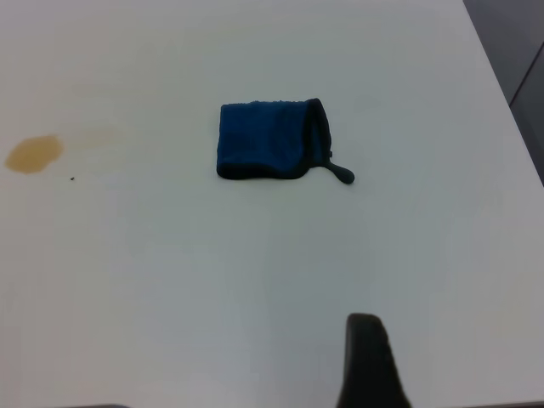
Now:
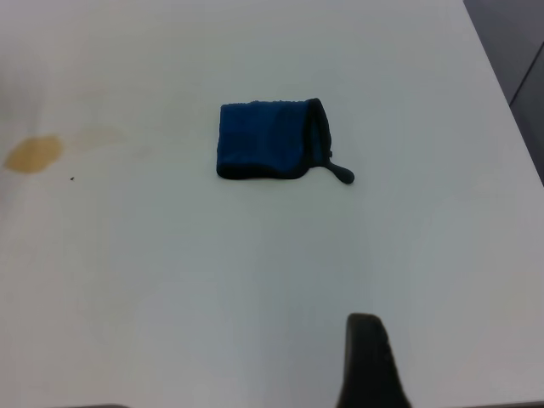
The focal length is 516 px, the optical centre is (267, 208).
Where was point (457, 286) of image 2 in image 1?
[458, 287]
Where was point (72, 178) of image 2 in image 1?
[72, 178]
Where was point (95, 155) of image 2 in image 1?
[95, 155]
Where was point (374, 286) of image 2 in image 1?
[375, 287]
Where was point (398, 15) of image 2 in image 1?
[398, 16]
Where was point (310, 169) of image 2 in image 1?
[311, 169]
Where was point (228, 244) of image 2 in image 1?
[228, 244]
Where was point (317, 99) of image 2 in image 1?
[317, 100]
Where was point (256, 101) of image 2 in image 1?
[256, 101]
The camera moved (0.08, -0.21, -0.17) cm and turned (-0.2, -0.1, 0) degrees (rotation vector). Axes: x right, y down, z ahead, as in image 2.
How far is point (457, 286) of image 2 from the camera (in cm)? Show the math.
Match in image 1: (458, 287)
Lens distortion: small
Corrected for the turn = (458, 287) rotated by (0.2, 0.1, 0) degrees = (459, 285)
Parallax in x = 459 − 457 = 2 px, too small to triangulate
Depth ≈ 49.1 cm
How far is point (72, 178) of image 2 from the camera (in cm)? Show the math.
Match in image 1: (72, 178)
Lens distortion: small
Corrected for the turn = (72, 178) rotated by (0.2, 0.1, 0) degrees = (73, 176)
Parallax in y = 176 − 178 = -2 px, too small to triangulate
Depth ≈ 56.9 cm
